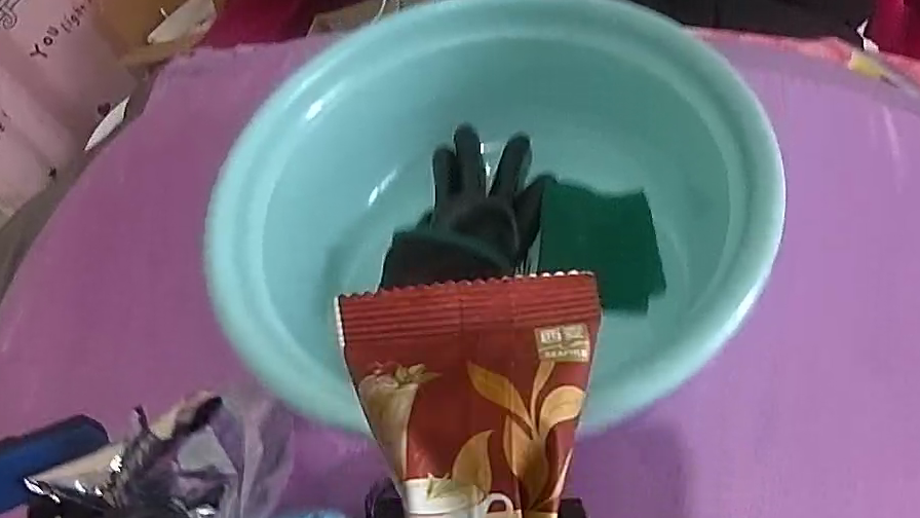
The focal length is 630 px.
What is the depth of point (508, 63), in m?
0.35
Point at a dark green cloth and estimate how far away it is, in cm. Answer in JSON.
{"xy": [603, 233], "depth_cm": 34.0}
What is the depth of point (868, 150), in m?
0.34
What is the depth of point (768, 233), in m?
0.23
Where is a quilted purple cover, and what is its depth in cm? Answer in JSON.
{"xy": [916, 475], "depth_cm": 25.5}
